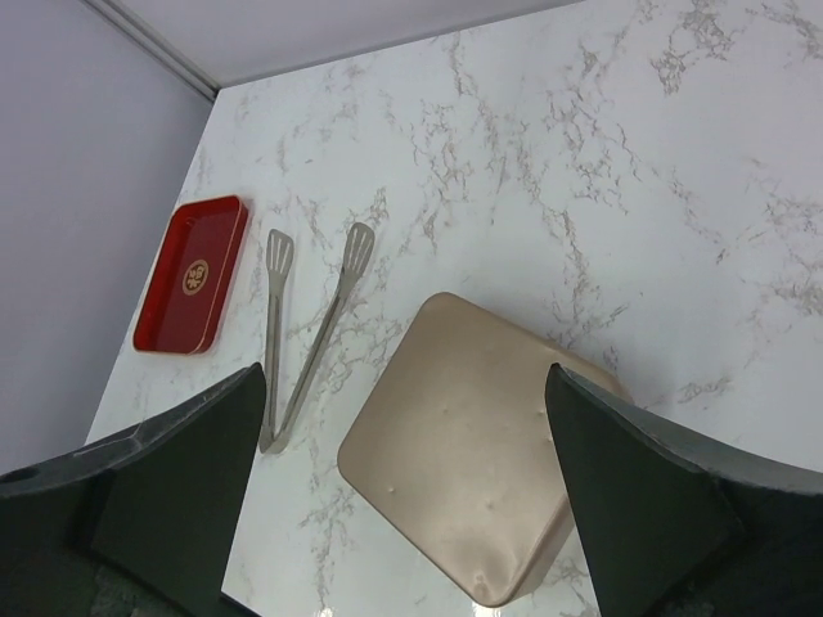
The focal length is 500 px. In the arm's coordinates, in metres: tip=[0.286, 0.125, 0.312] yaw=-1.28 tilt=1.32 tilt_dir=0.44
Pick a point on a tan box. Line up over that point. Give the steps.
Tan box: pixel (446, 449)
Spot straight below the gripper: (599, 469)
Error right in the picture ~ -0.098 m
Error up in the picture ~ 0.016 m
Picture right, in the arm's axes = (cos(yaw), sin(yaw)) = (cos(-1.28), sin(-1.28)) = (0.287, -0.958)
Picture up, in the arm's axes = (-sin(yaw), cos(yaw)) = (0.958, 0.287)
Move = error right * picture right + error up * picture up = -0.098 * (0.287, -0.958) + 0.016 * (0.958, 0.287) = (-0.013, 0.098) m
Target = tip + move = (0.286, 0.125) + (-0.013, 0.098) = (0.273, 0.223) m
Length of the move = sqrt((-0.013)**2 + 0.098**2) = 0.099 m
Lined up before moving (within 0.02 m)? 0.099 >= 0.02, so no
